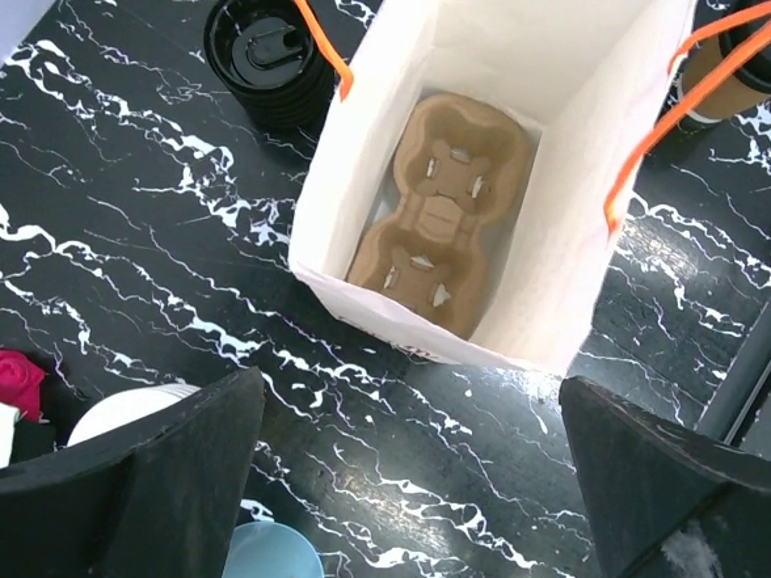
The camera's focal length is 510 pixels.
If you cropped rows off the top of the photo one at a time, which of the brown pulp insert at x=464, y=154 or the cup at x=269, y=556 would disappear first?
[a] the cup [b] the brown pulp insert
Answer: b
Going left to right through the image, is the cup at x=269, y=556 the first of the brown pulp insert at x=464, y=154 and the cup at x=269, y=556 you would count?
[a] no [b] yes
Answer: b
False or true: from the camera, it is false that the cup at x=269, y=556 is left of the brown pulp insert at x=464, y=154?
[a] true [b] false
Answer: b
